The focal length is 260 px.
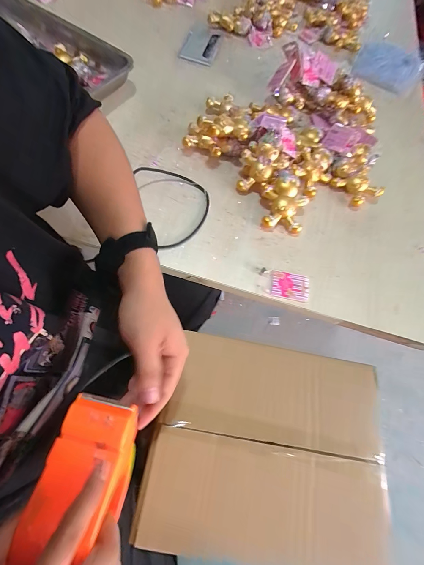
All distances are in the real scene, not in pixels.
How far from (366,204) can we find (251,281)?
0.301 metres

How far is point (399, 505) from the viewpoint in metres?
0.957

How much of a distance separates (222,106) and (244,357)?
19.82 inches

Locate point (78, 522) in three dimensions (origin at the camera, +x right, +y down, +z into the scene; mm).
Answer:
(-97, 175, 191)

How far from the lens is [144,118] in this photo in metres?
0.543

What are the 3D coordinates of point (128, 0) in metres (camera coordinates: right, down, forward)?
(-0.222, -0.748, 0.701)

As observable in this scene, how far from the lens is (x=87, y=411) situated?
0.247m

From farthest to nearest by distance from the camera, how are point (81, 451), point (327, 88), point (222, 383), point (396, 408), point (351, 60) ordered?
point (396, 408) → point (351, 60) → point (327, 88) → point (222, 383) → point (81, 451)

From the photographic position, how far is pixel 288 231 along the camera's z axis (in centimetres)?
47.5

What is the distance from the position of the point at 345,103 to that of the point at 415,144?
205mm

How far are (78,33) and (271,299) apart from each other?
69.5 centimetres

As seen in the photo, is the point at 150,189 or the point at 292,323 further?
the point at 292,323

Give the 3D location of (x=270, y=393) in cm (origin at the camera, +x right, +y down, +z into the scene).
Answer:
(8.6, 16.5, 38.9)

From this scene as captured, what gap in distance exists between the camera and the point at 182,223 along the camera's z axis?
0.456 m

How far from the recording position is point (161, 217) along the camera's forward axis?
455 millimetres

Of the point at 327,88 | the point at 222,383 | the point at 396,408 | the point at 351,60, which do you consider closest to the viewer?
the point at 222,383

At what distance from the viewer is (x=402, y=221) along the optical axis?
501 millimetres

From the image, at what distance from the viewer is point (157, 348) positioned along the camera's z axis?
0.871 feet

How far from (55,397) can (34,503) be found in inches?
3.91

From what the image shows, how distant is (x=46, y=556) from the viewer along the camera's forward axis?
0.178 meters

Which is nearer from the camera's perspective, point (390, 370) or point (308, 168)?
point (308, 168)

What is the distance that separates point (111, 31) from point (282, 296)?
887 millimetres

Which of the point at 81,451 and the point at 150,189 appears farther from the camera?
the point at 150,189
